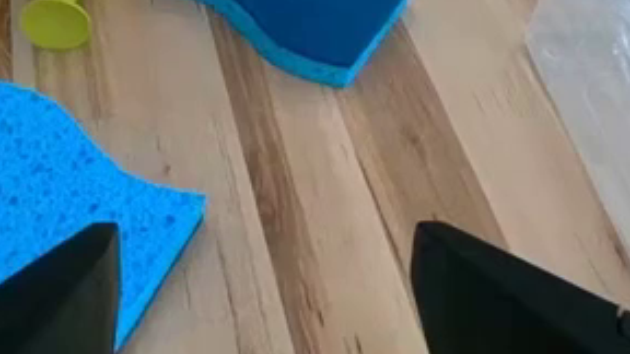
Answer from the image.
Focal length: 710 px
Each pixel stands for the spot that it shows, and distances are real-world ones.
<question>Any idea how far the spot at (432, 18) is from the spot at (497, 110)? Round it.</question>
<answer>Around 0.06 meters</answer>
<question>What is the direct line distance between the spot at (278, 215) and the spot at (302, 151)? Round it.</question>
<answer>Around 0.03 meters</answer>
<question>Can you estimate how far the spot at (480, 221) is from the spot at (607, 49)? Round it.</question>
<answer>Around 0.09 meters</answer>
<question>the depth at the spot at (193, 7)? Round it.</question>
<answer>Around 0.32 meters</answer>
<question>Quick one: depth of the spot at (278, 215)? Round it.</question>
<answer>Around 0.27 meters</answer>
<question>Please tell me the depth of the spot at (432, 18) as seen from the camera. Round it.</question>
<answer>Around 0.33 meters</answer>
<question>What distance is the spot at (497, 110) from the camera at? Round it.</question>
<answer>Around 0.31 meters</answer>
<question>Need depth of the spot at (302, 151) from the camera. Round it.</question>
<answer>Around 0.28 meters</answer>
